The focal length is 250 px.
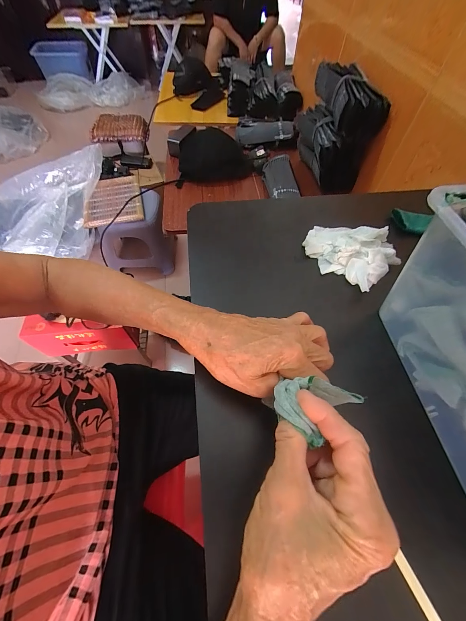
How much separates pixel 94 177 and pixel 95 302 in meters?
1.19

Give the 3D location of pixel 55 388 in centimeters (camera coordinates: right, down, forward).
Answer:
(-20.6, 9.1, 29.4)

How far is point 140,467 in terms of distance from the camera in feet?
1.18

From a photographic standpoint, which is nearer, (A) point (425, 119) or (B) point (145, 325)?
(B) point (145, 325)

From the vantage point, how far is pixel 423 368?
0.795 ft

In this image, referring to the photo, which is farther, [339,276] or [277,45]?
[277,45]

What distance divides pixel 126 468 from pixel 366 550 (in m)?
0.33

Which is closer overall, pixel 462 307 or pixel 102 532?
pixel 462 307

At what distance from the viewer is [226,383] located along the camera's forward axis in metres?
0.21

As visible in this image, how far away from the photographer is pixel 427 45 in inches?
19.99

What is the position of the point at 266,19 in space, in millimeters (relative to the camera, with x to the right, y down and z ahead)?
(232, -1990, 1728)

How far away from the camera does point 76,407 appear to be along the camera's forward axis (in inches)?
12.48

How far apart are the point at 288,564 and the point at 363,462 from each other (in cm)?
6.3

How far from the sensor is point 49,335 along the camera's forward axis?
0.73 m

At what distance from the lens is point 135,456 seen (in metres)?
0.36

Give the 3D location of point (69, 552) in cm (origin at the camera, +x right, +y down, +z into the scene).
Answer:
(-15.9, 23.6, 24.6)

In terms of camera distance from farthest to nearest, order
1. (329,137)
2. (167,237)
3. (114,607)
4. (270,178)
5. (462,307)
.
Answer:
(167,237)
(270,178)
(329,137)
(114,607)
(462,307)

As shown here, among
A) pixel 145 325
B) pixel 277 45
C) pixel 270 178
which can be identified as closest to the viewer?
pixel 145 325

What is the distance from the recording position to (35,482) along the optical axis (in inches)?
8.37

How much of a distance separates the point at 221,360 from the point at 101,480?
231 mm

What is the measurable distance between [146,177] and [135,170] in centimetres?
6.7

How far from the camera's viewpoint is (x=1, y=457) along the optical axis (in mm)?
193

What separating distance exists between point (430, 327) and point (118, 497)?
0.41 meters
